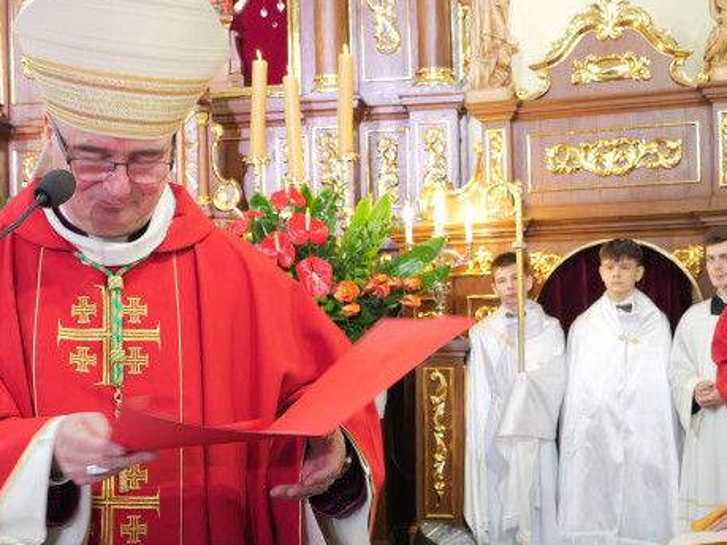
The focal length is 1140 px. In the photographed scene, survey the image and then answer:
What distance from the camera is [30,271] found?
2112 millimetres

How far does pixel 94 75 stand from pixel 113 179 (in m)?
0.18

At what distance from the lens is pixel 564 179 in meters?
6.87

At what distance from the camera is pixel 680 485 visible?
5.93 m

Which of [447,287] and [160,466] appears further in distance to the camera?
[447,287]

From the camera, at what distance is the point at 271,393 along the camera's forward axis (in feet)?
6.87

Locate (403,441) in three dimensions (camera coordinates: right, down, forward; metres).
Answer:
(0.24, 1.04, 6.99)

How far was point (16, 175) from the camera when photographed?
8218mm

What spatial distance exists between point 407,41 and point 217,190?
167 cm

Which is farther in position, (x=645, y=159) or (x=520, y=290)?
(x=645, y=159)

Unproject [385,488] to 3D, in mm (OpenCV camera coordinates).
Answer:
(127, 1256, 6576)

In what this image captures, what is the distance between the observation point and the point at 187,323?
213 cm

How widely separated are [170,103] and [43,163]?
0.85ft

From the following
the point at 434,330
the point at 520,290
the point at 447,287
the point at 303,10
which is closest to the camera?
the point at 434,330

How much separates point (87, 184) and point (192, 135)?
5.90m

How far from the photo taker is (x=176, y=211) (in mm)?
2217

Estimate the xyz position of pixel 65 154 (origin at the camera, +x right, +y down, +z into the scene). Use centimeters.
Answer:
(-53, -21, 203)

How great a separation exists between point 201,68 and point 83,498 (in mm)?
768

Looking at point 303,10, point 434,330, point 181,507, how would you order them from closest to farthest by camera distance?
1. point 434,330
2. point 181,507
3. point 303,10

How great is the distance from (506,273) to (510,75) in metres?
1.38

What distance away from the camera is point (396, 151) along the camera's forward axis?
7.82 m

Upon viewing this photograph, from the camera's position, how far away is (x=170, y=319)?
6.96 feet

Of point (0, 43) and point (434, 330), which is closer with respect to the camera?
point (434, 330)
